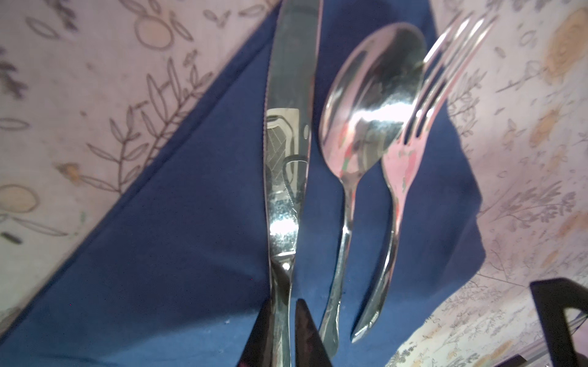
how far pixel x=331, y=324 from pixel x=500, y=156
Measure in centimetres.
13.0 centimeters
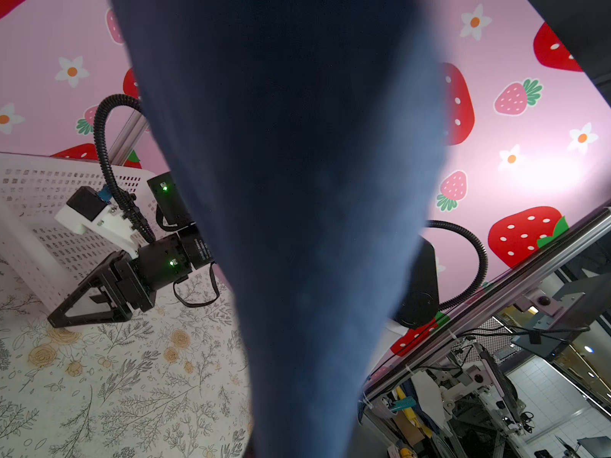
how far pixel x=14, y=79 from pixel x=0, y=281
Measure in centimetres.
34.5 centimeters
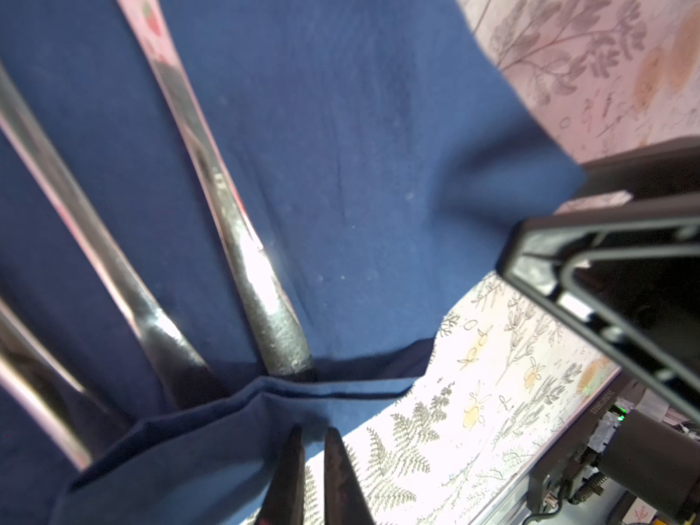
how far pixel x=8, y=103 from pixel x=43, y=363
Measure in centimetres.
4.4 centimeters
